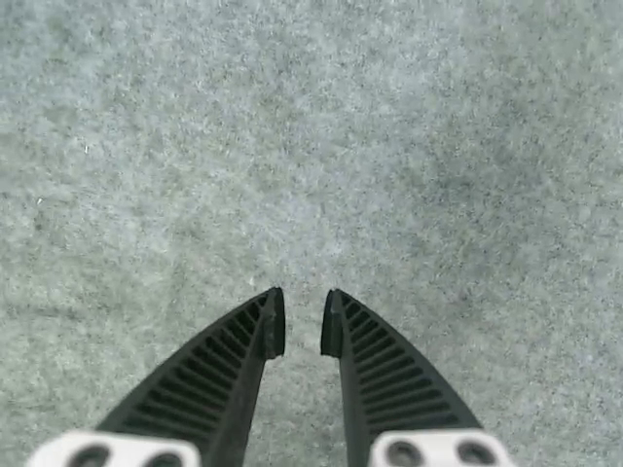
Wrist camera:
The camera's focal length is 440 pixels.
Can you tell how far the spot at [145, 224] is from the camera in mm?
around 235 millimetres
what depth is the spot at [506, 230] at
Give it in mm.
around 263 millimetres
Checking: how far is the spot at [105, 333] from my camera right now in mm?
around 242 millimetres
what is distance of the spot at [200, 307] to the camera
Give it in mm.
around 246 millimetres
